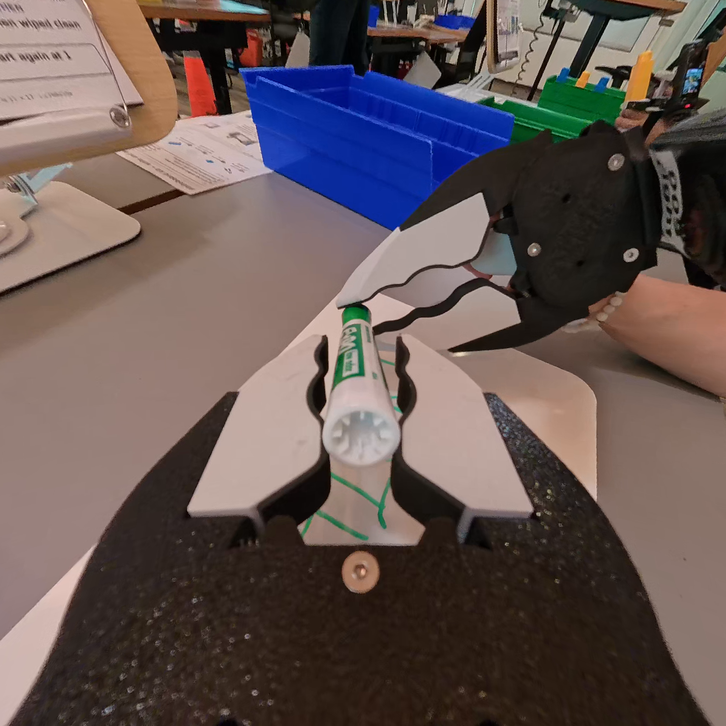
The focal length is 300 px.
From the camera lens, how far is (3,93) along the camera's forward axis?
0.183m

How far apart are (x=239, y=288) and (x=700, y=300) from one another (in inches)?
14.58

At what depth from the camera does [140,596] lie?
0.162 ft

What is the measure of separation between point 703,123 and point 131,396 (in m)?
0.291

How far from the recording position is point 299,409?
0.086 m

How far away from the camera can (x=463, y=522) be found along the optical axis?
6.3 centimetres

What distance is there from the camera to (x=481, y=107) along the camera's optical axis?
0.406 m

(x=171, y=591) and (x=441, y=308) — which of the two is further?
(x=441, y=308)

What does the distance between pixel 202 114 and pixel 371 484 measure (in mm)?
3259

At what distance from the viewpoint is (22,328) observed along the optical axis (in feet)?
0.726

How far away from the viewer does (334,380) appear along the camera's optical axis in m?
0.093

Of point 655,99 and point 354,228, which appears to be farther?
point 655,99

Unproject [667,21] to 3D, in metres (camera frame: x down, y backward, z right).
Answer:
(-3.940, -3.513, 3.508)

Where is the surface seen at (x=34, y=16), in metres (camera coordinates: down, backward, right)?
(-0.218, -0.192, -0.207)

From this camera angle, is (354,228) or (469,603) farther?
(354,228)

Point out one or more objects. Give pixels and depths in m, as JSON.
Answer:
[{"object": "blue bin", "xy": [353, 137], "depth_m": 0.326}, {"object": "green dry-erase marker", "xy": [359, 387], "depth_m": 0.081}, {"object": "whiteboard", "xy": [550, 412], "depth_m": 0.227}, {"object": "grey worktop", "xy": [196, 275], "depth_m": 0.281}]

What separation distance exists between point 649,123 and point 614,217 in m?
1.520

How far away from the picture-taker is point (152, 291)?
26.0 cm
